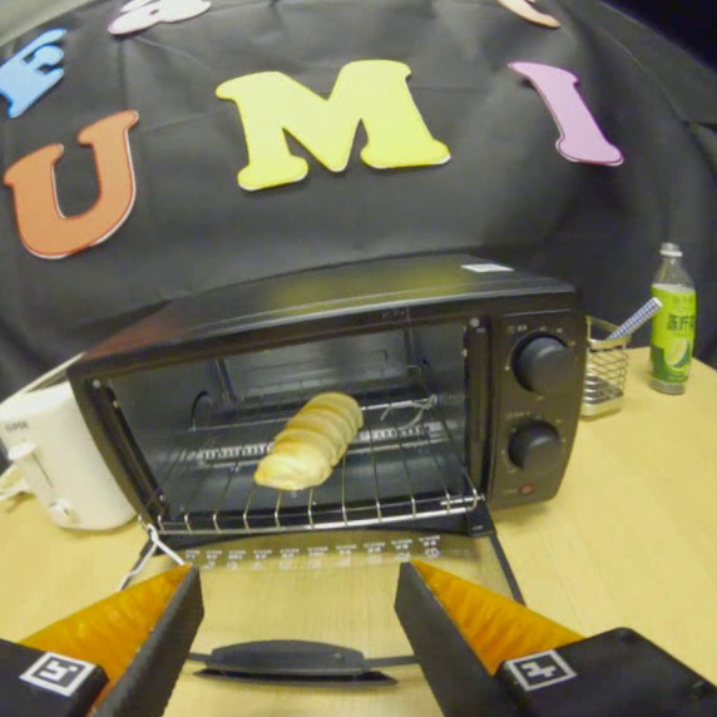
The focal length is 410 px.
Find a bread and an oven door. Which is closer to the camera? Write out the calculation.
Bread: pixel (311, 440), depth ≈ 26.9 cm
Oven door: pixel (316, 609), depth ≈ 23.2 cm
Compare the depths: 23.2 < 26.9
Closer: oven door
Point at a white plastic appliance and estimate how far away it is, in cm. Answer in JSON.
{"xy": [58, 451], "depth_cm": 28.5}
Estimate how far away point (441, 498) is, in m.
0.257
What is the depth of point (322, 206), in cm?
54.3
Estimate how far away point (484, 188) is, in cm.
50.5
